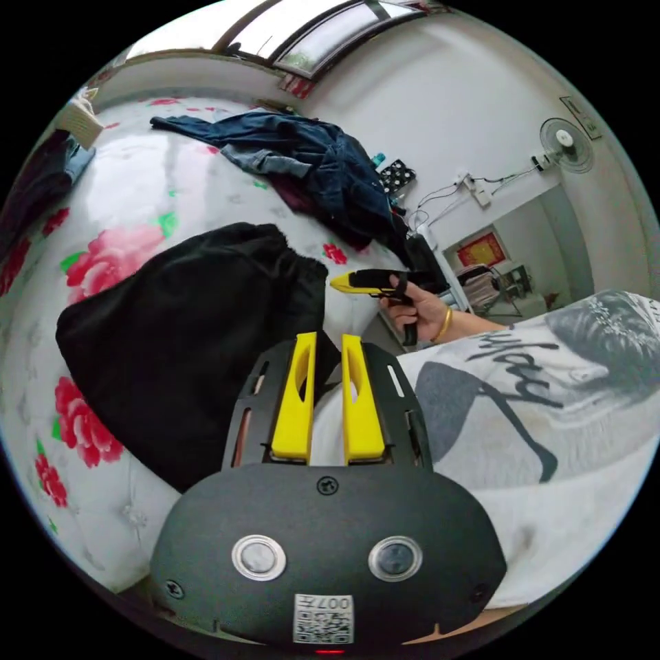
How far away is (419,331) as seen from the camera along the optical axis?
289 mm
